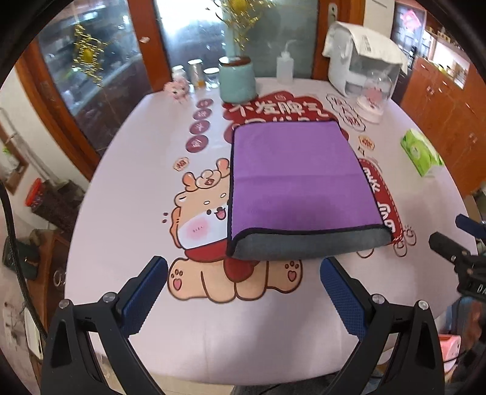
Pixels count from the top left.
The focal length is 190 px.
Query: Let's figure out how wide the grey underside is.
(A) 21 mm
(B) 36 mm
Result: B
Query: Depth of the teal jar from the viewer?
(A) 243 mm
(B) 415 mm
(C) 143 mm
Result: B
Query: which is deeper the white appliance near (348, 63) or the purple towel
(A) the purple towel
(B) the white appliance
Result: B
